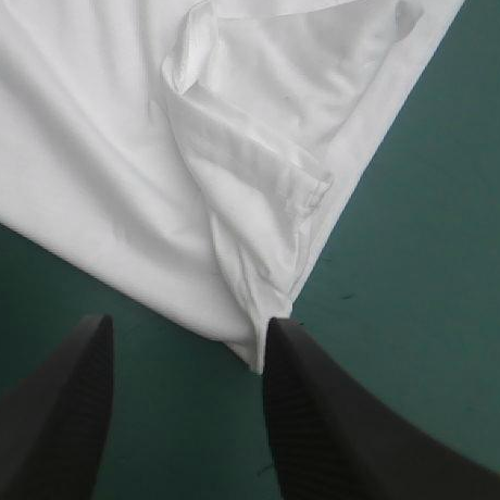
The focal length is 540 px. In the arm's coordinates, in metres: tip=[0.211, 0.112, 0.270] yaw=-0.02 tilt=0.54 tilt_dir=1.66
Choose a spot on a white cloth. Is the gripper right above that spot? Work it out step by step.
White cloth: pixel (177, 133)
Spot straight below the gripper: (202, 327)
Gap right in the image ≈ -0.016 m
Gap up in the image ≈ 0.110 m
Image right, in the arm's axes = (cos(yaw), sin(yaw)) = (cos(-0.02), sin(-0.02)) = (1.000, -0.020)
Image up, in the arm's axes = (-sin(yaw), cos(yaw)) = (0.020, 1.000)
Move = gap right × image right + gap up × image up = -0.016 × (1.000, -0.020) + 0.110 × (0.020, 1.000) = (-0.014, 0.110) m
Target = tip + move = (0.211, 0.112) + (-0.014, 0.110) = (0.197, 0.222) m
Length of the move = √((-0.014)² + 0.110²) = 0.111 m
Lined up (within 0.02 m)? 0.111 ≥ 0.02, so no
